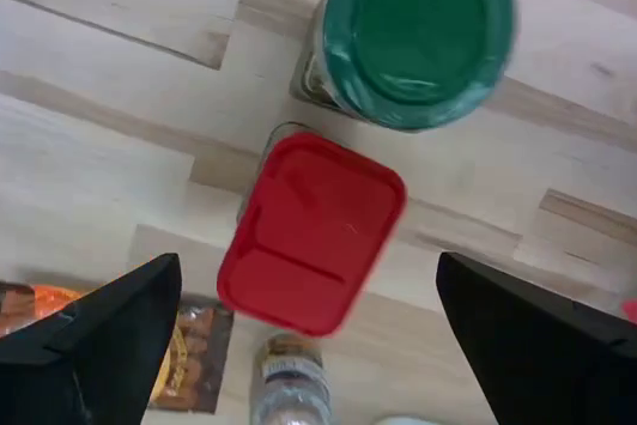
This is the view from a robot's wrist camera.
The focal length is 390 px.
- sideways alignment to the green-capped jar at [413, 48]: 0.7 inches to the right
